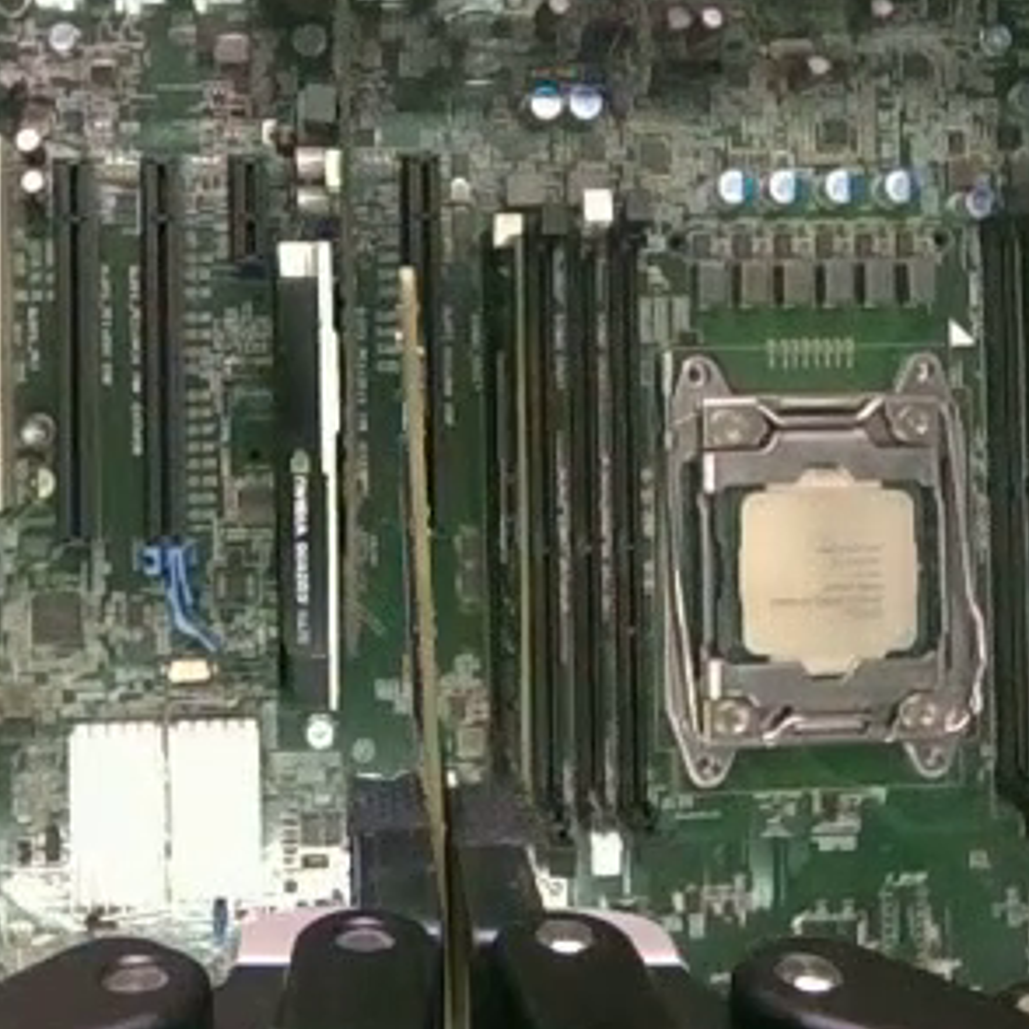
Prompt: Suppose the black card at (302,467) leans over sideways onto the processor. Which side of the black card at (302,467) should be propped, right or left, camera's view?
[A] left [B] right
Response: [B] right

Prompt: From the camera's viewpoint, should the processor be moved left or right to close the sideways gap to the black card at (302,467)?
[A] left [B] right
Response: [A] left

